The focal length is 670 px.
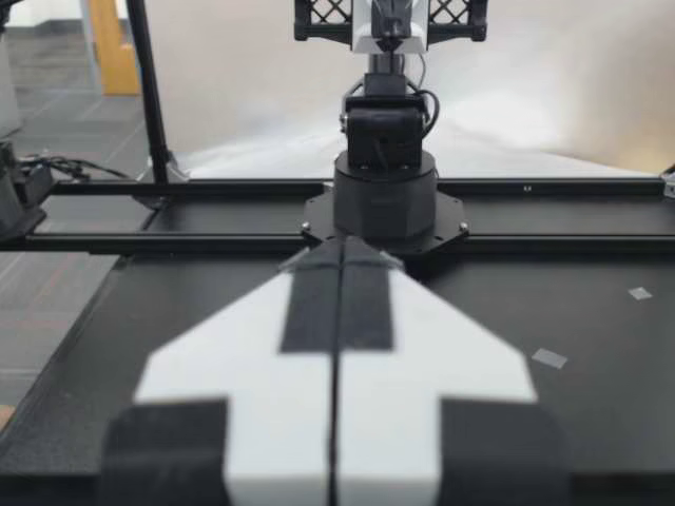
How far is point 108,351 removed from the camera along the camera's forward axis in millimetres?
651

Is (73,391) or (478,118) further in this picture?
(478,118)

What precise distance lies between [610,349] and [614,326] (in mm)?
42

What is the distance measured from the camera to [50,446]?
1.764 ft

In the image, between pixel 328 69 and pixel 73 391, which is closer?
pixel 73 391

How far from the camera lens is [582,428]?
538 mm

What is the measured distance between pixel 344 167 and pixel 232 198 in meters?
0.248

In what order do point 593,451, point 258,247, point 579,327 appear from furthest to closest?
point 258,247 → point 579,327 → point 593,451

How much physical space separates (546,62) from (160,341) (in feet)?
2.236

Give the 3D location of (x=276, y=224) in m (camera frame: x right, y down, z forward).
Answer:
(-0.077, -0.051, 0.895)

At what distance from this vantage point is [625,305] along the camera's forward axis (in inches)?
27.28

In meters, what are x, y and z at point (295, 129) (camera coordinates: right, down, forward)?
(-0.059, -0.202, 1.015)

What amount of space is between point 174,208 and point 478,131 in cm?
47.7

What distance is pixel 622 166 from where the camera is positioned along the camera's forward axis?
1.038 metres

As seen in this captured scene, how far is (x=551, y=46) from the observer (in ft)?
3.161

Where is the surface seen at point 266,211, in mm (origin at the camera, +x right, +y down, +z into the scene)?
(-95, -71, 934)

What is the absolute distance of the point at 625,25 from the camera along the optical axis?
0.936 meters

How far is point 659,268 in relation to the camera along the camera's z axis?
75.9 centimetres

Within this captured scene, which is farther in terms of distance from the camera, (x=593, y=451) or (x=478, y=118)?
(x=478, y=118)

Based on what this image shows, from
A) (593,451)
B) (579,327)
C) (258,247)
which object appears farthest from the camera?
(258,247)

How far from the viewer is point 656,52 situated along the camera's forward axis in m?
0.950

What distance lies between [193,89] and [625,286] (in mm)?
628

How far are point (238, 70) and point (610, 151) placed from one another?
0.574m
